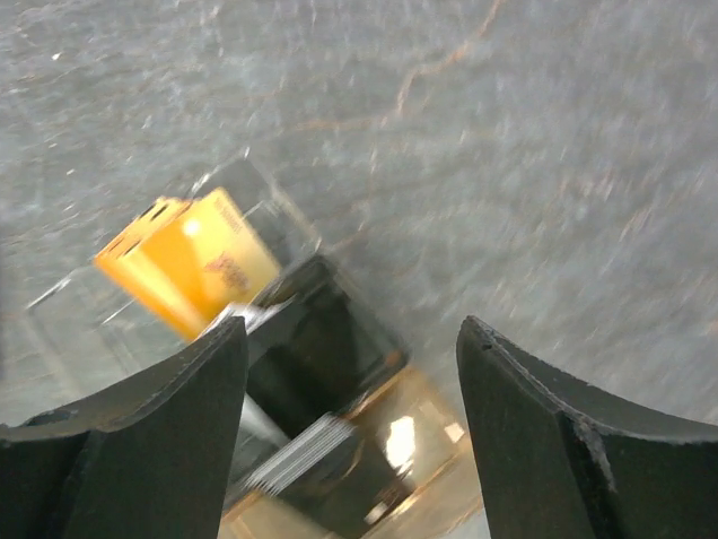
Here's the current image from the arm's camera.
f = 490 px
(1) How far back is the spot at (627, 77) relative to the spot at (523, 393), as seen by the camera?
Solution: 27.8 cm
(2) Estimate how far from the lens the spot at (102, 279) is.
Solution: 34.5 cm
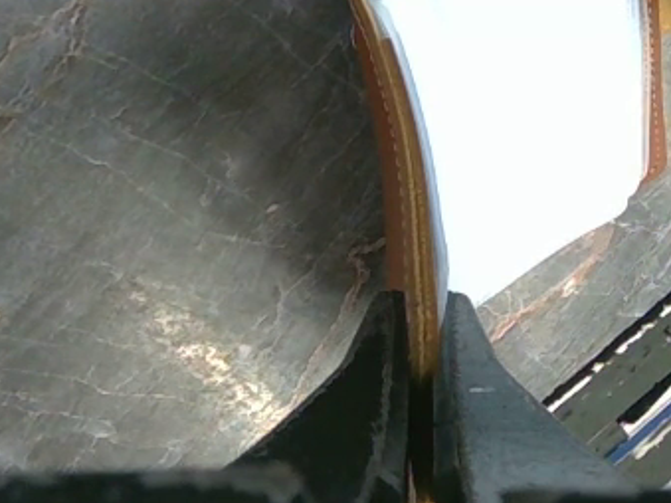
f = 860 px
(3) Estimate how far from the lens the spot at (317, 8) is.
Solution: 16.4 cm
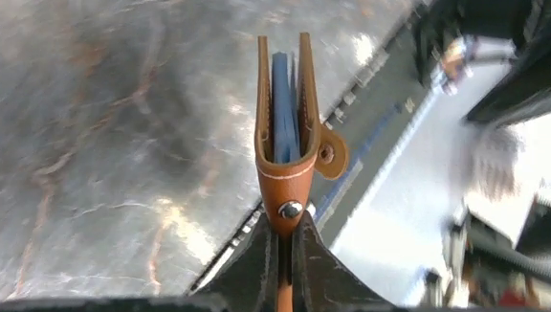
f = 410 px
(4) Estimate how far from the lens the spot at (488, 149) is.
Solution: 69.6 cm
